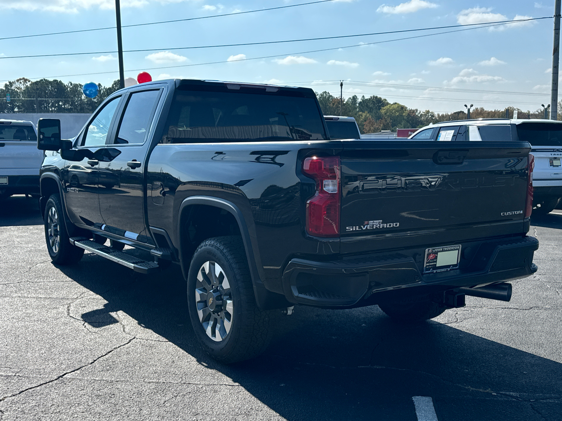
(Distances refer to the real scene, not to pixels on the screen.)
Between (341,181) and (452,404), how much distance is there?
1.54 metres

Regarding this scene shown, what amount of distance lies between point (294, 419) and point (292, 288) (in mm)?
753

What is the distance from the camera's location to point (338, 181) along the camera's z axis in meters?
3.18

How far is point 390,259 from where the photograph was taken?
131 inches

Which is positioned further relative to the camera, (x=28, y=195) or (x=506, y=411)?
(x=28, y=195)

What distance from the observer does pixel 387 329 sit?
4834 millimetres

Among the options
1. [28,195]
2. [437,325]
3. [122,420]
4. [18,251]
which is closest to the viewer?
[122,420]

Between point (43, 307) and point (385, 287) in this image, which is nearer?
point (385, 287)

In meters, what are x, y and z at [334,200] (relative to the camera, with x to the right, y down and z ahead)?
(0.31, -0.06, 3.19)

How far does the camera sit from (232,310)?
3.83 m

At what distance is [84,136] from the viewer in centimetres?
639

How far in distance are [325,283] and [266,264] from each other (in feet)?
1.50

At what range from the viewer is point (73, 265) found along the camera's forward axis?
7251 mm

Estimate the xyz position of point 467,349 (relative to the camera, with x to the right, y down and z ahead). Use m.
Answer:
(1.47, 1.09, 4.36)

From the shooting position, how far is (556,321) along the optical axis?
198 inches

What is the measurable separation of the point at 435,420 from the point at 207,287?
72.9 inches

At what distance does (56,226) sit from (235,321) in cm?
425

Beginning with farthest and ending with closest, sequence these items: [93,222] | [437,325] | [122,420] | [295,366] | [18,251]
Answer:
[18,251] > [93,222] > [437,325] > [295,366] > [122,420]

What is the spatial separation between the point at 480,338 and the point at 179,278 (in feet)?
11.9

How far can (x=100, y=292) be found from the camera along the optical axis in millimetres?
5979

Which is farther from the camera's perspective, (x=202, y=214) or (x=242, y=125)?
(x=242, y=125)

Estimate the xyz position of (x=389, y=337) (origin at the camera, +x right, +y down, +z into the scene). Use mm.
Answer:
(909, 1064, 4608)

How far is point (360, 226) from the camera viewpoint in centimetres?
327
